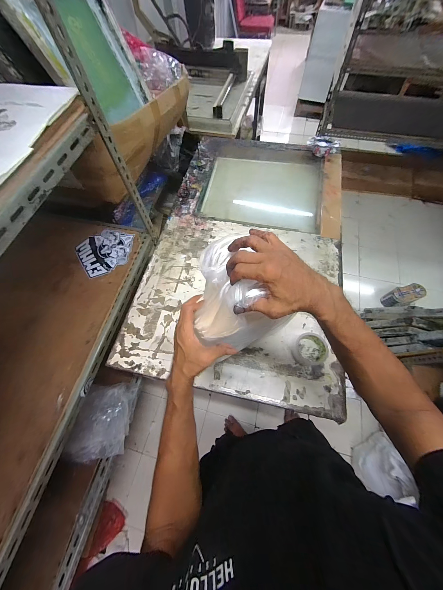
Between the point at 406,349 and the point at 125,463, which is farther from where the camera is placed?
the point at 125,463

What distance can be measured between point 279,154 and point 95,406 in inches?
55.25

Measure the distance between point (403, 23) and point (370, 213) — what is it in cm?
133.2

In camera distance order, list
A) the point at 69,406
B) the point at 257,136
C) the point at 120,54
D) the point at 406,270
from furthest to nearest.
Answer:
the point at 257,136 → the point at 406,270 → the point at 120,54 → the point at 69,406

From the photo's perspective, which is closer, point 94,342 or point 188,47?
point 94,342

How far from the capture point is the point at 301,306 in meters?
0.284

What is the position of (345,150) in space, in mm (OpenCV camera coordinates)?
(1257, -1465, 2135)

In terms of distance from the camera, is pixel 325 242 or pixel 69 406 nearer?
pixel 69 406

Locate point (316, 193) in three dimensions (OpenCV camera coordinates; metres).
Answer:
(0.410, -0.441, 0.913)

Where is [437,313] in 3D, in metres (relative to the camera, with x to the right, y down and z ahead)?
(0.898, 0.079, 0.875)

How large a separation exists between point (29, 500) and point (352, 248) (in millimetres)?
2140

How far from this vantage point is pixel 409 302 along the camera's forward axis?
1.356 meters

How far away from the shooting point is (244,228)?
859 millimetres

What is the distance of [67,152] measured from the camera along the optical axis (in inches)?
17.01

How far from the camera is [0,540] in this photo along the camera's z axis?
17.76 inches

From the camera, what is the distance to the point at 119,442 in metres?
0.791

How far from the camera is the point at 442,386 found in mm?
882

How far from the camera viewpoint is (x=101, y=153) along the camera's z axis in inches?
26.17

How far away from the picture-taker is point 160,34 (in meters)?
1.257

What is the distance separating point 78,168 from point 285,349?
87.2 cm

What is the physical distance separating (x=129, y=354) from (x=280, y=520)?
551 millimetres

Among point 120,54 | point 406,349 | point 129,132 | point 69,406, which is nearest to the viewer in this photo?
point 69,406

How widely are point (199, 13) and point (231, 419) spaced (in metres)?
2.640
